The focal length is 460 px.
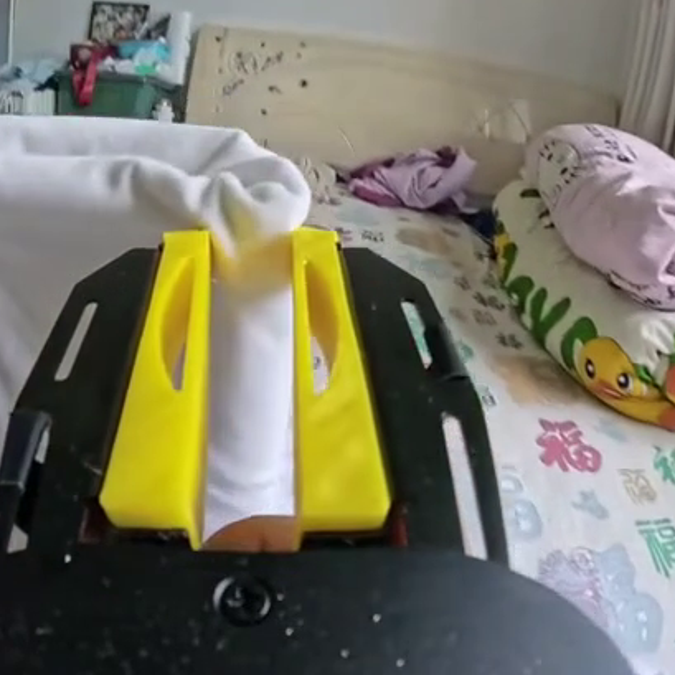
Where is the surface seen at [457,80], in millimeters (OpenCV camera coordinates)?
(537, -1027, 1705)

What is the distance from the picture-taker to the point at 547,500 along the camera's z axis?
1.964 feet

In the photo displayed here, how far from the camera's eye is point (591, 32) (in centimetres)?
159.5

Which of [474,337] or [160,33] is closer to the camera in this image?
[474,337]

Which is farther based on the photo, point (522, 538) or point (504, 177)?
point (504, 177)

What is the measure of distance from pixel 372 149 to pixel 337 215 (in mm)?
521

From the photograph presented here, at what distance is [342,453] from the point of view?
0.237ft

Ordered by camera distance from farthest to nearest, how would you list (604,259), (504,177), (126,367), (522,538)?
(504,177)
(604,259)
(522,538)
(126,367)

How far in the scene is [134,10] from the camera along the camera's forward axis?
158.2 centimetres

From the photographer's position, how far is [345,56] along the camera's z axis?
65.46 inches

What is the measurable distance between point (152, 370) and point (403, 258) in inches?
46.77

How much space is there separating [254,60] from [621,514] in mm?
1896

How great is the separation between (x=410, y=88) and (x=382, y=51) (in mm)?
191

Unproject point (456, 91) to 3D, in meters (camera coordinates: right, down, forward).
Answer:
(0.526, -0.979, 1.720)

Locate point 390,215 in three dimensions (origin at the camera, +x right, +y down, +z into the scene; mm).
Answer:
(184, -401, 1522)

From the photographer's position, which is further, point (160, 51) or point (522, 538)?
point (160, 51)

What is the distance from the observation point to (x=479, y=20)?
160.6 centimetres

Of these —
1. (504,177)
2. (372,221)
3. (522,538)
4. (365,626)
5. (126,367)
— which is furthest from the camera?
(504,177)

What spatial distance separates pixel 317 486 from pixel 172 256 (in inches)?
2.44

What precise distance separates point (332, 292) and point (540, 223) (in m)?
1.27

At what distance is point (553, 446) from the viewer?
694mm

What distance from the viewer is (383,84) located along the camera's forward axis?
1703 millimetres

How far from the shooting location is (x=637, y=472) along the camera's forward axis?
0.65 metres
